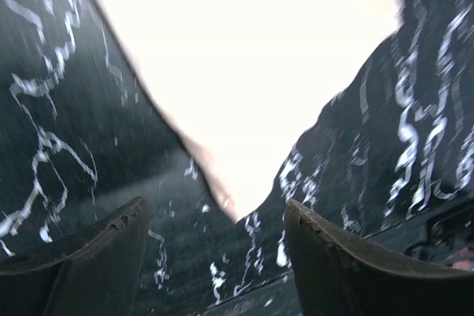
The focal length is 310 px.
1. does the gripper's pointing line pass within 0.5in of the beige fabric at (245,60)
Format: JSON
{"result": false}
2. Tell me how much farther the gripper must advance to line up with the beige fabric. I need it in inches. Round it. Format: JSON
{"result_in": 4}
